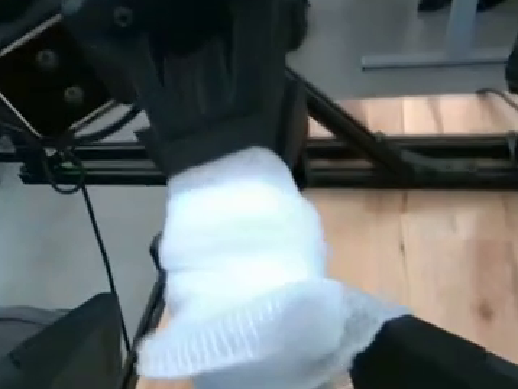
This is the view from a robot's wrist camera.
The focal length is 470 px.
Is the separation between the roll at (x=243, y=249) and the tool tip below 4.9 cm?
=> yep
